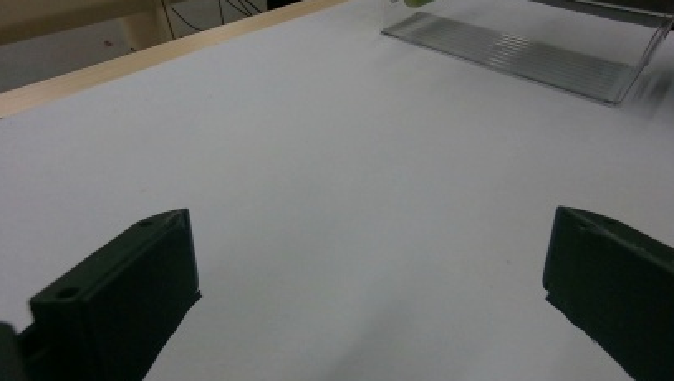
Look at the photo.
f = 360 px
(1) Could you estimate how far pixel <128, 67> is from the camera?
A) 782 mm
B) 377 mm
C) 543 mm
D) 262 mm
Solution: B
(2) Pixel <128, 67> from pixel <557, 48>, distance?
A) 1045 mm
B) 691 mm
C) 457 mm
Solution: C
(3) Need depth of pixel <385, 188> from the camera.
A) 237 mm
B) 124 mm
C) 454 mm
D) 65 mm
Solution: A
(4) Which is farther out, pixel <128, 24> or pixel <144, 161>?
A) pixel <144, 161>
B) pixel <128, 24>
Solution: B
(5) Which has the lower depth value, pixel <333, 179> or pixel <408, 103>?
A) pixel <408, 103>
B) pixel <333, 179>
Solution: B
(6) how far is it pixel <144, 161> to pixel <333, 179>
A) 133 mm
B) 63 mm
C) 91 mm
Solution: A
